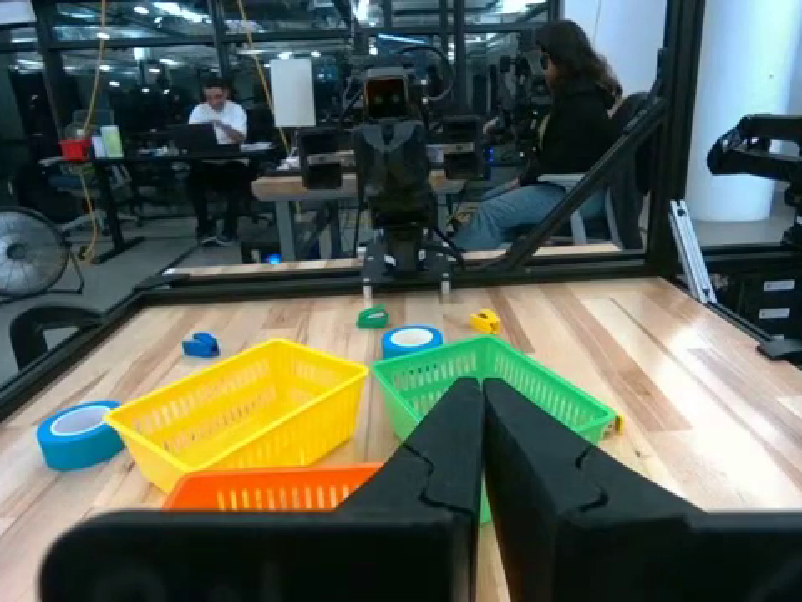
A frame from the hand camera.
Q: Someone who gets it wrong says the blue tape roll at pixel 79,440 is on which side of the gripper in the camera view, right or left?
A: Right.
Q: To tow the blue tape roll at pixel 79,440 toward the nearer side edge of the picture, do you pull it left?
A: Yes.
